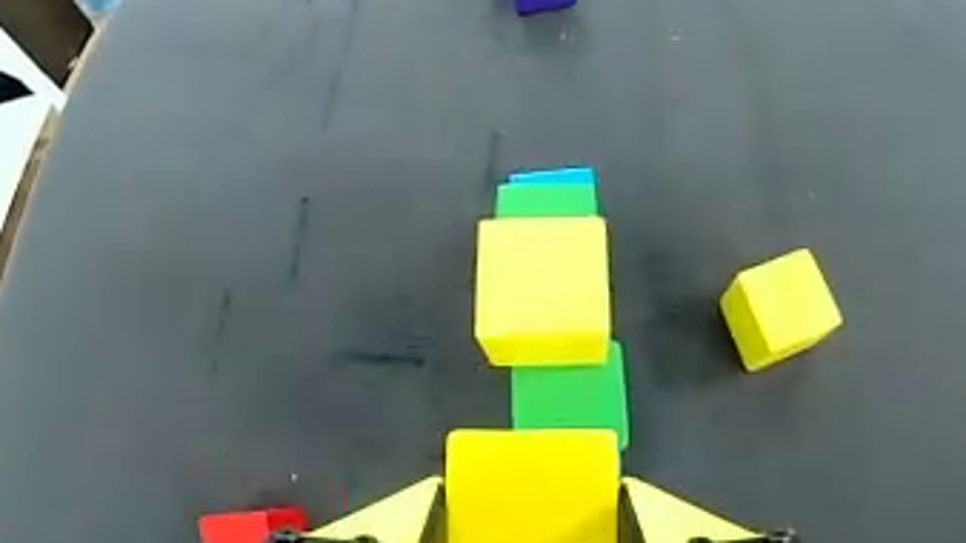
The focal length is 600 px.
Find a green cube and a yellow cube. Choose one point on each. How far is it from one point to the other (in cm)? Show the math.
Green cube: at (550, 401), depth ≈ 15.8 cm
Yellow cube: at (533, 495), depth ≈ 10.3 cm
Gap in the image plane ≈ 0.7 cm
Depth gap = 15.8 - 10.3 = 5.5 cm
Distance = √(gap in the image plane² + depth gap²) = √(0.7² + 5.5²) = 5.5 cm
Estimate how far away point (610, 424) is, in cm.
15.4
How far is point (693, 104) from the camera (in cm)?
26.3
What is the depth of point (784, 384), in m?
0.211
